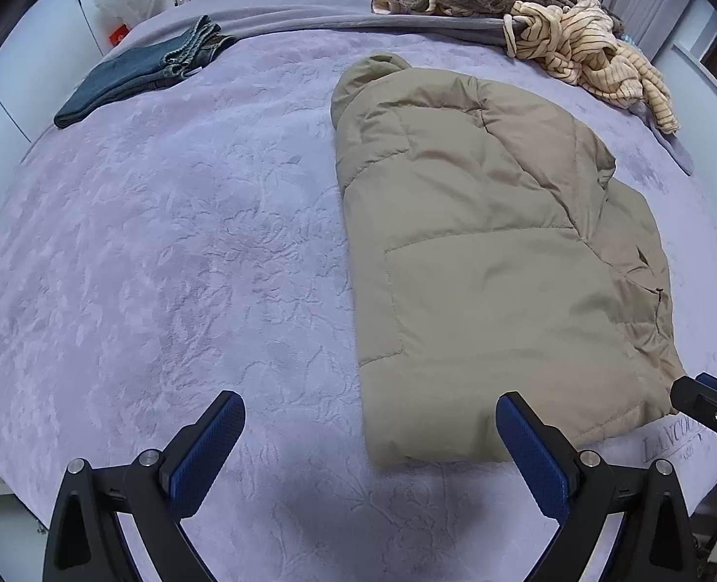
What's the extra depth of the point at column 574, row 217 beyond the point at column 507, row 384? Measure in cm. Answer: 3.0 centimeters
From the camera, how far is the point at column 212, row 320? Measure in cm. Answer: 23.1 centimeters
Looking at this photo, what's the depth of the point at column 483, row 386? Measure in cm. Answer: 12.8 centimeters
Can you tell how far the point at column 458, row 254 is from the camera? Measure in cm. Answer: 15.2 centimeters
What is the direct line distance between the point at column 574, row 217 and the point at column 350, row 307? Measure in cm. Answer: 18.2 centimeters
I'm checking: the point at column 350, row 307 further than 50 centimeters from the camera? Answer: nope
